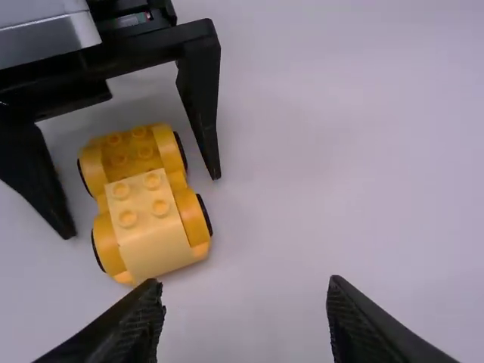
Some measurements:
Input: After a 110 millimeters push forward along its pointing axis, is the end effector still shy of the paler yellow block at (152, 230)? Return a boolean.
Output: false
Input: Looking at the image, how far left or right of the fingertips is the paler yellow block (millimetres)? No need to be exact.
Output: left: 46
